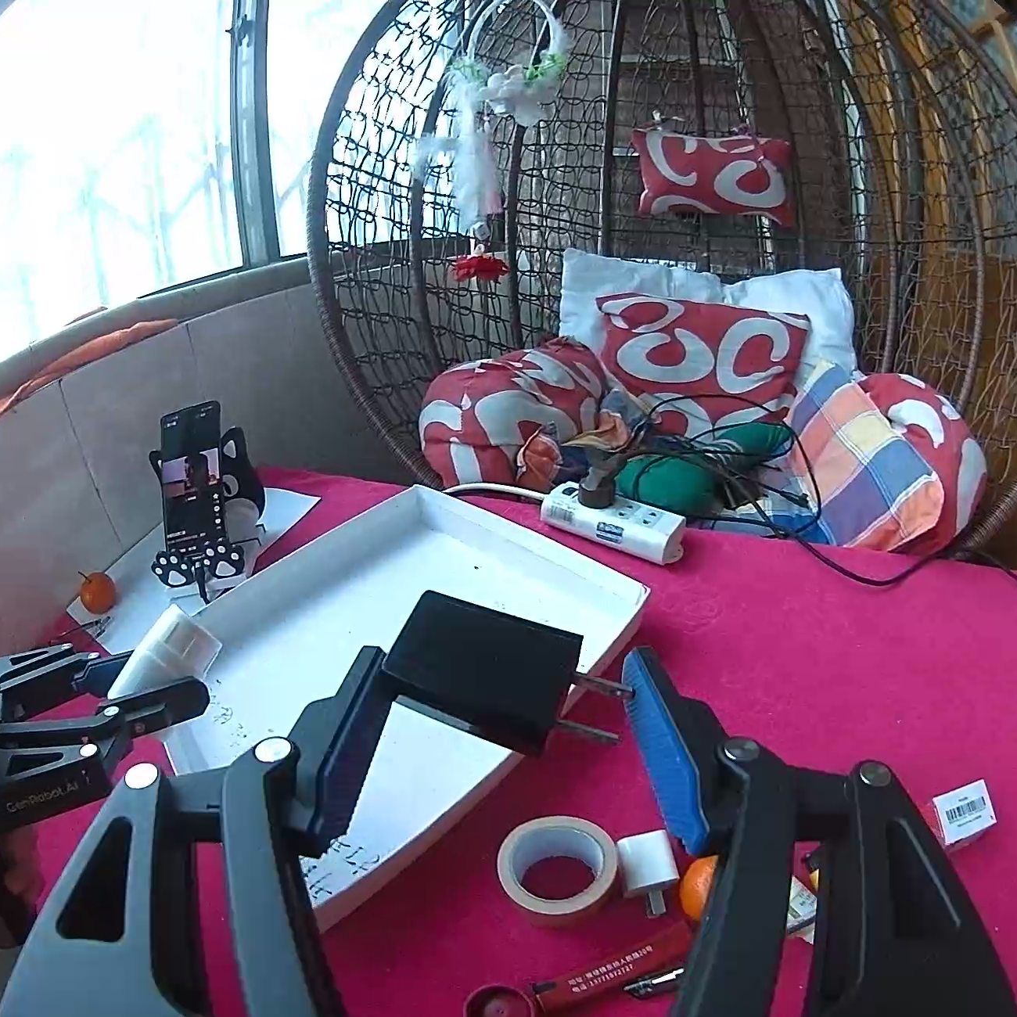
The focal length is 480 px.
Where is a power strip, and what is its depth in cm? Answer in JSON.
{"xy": [644, 531], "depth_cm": 39.4}
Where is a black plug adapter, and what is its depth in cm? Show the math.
Location: (487, 672)
Edge pixels: (399, 634), (564, 700)
Span in pixels = sqrt((564 - 399)^2 + (700 - 634)^2) = 178 px
Actual span ≈ 4.2 cm
Depth = focal length * actual span / span in pixels = 480 * 4.2 / 178 = 11.3 cm
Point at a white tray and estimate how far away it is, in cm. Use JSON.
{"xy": [292, 630], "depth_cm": 36.0}
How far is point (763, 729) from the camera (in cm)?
25.5
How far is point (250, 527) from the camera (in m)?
0.45
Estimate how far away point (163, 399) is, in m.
0.48
